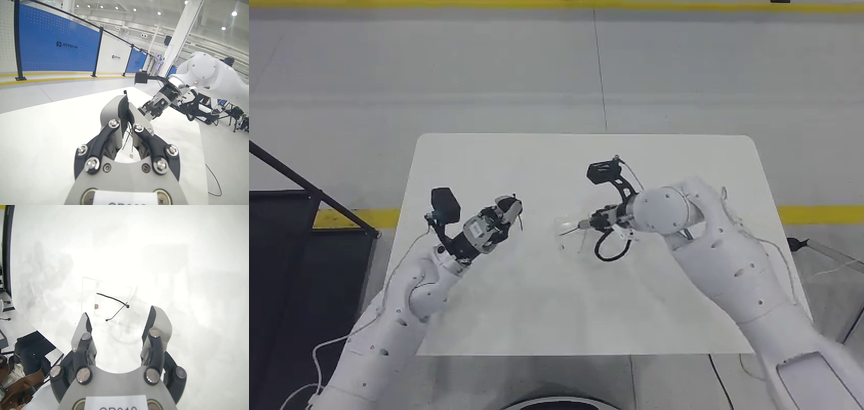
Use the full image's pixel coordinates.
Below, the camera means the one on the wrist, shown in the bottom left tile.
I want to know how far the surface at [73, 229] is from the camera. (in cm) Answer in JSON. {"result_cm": 19.1}
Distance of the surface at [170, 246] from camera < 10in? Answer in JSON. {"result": true}
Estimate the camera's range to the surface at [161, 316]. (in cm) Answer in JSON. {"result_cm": 9.6}
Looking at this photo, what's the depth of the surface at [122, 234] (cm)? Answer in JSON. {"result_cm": 16.2}
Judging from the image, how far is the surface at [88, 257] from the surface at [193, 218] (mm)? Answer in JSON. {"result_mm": 193}
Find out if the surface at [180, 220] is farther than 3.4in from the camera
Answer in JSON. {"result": true}
